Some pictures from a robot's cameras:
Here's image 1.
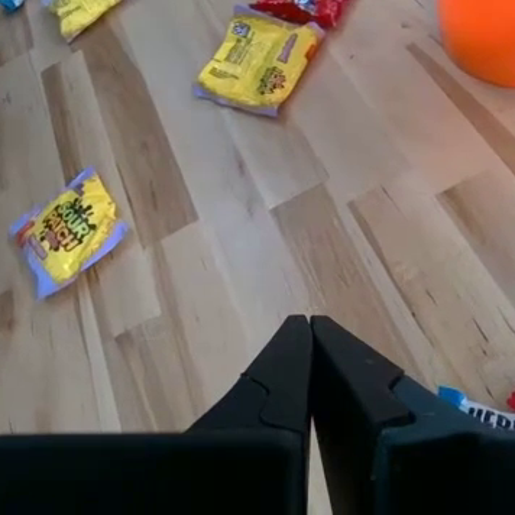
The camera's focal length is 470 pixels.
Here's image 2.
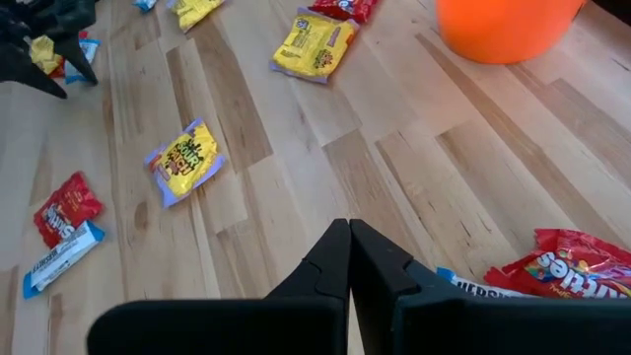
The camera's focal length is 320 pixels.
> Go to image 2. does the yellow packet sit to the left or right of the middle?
Left
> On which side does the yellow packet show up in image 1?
Left
